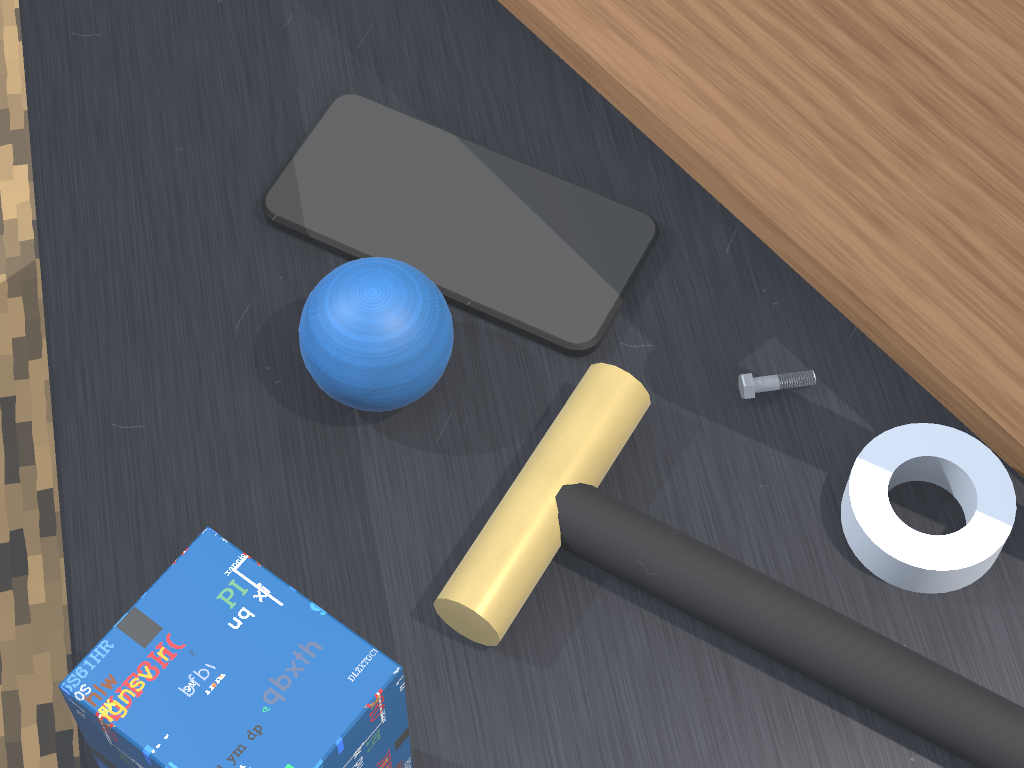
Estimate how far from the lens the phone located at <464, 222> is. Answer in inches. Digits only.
29.5

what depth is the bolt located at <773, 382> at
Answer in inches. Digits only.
28.1

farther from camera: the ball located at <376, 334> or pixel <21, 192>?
pixel <21, 192>

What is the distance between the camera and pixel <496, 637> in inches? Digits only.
25.7

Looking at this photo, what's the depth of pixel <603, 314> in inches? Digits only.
28.6

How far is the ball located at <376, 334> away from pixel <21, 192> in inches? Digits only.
41.9

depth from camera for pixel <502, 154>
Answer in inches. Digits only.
30.2

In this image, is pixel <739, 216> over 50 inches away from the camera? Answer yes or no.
No

